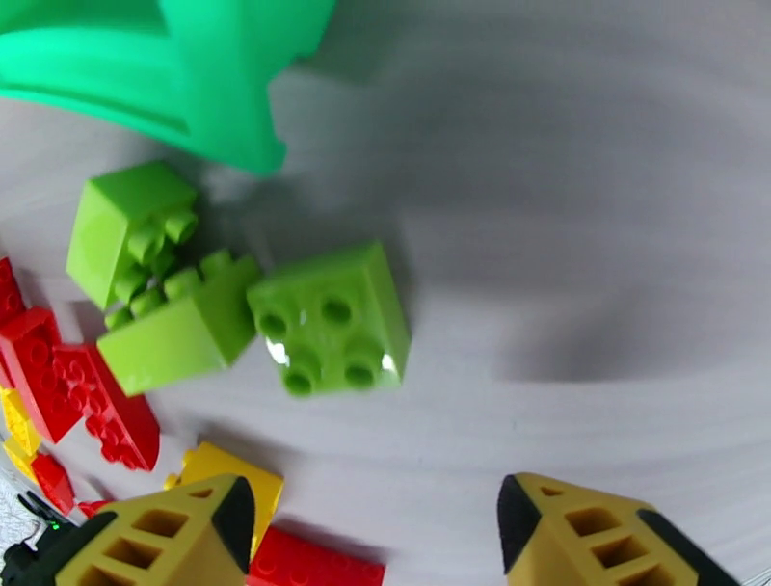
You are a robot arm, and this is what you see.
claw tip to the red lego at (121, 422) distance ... 0.115 m
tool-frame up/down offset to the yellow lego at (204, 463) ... down: 0.039 m
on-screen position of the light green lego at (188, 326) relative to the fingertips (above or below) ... above
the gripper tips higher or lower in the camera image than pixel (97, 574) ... higher
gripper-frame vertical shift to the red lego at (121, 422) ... down: 0.021 m
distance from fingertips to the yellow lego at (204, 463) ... 0.091 m
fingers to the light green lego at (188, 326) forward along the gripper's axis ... 0.015 m
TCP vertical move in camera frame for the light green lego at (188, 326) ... up
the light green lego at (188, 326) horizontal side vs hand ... left
